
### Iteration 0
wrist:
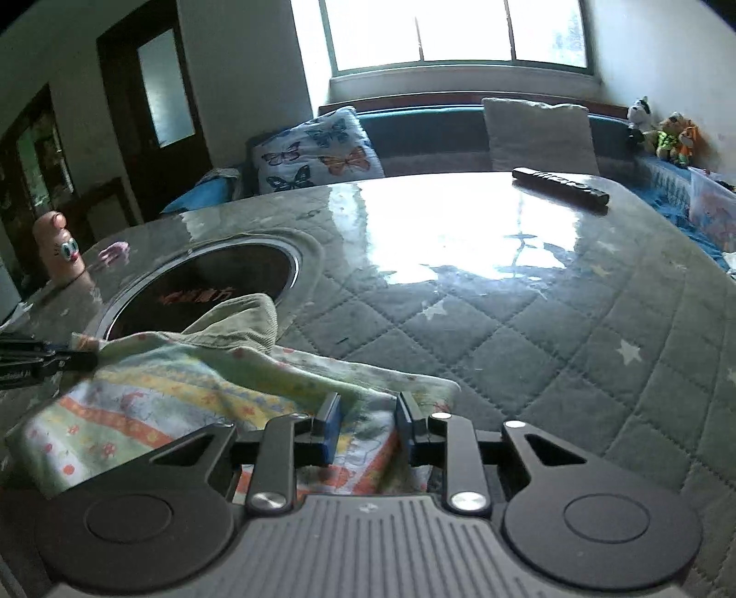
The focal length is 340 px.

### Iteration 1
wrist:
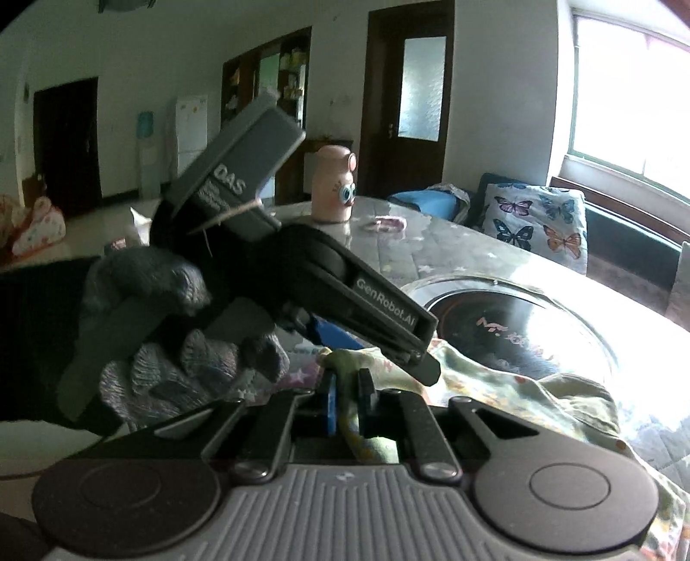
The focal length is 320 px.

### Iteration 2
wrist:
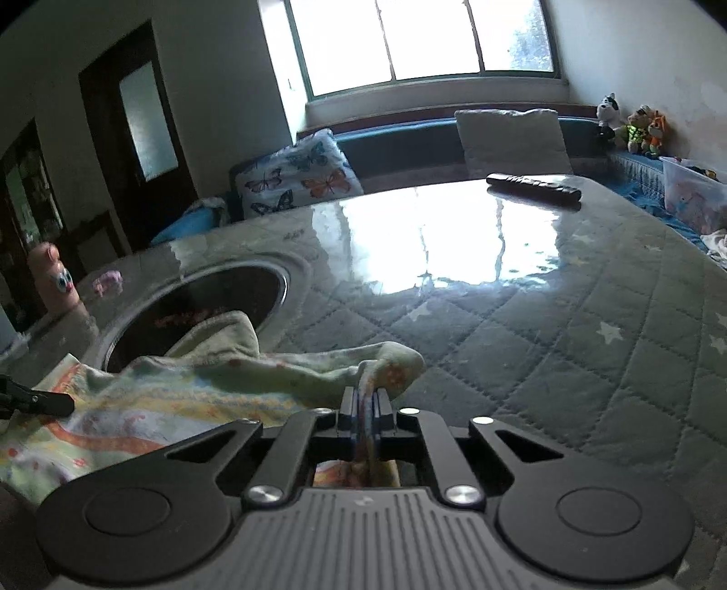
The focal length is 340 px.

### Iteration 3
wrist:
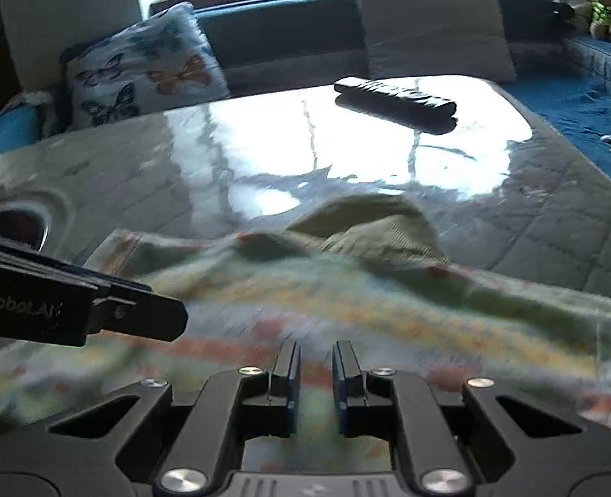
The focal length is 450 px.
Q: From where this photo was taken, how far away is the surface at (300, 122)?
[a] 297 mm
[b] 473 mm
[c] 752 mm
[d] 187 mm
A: [b]
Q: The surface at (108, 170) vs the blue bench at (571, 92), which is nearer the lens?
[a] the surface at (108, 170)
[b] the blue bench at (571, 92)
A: [a]
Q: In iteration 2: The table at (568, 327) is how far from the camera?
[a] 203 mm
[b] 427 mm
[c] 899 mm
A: [a]
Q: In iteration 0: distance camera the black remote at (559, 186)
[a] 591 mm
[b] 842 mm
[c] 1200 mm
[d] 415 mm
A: [d]
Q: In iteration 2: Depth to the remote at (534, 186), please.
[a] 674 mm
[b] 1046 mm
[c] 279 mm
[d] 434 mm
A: [d]
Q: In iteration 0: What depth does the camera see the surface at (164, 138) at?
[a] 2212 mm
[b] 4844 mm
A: [a]
